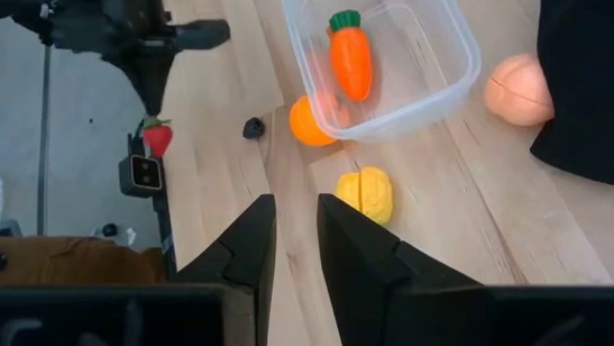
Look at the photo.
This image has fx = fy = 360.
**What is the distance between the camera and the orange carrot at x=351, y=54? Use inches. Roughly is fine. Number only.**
13

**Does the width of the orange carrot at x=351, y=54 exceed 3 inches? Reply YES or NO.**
NO.

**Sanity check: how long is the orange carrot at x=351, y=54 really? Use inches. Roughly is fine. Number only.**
4

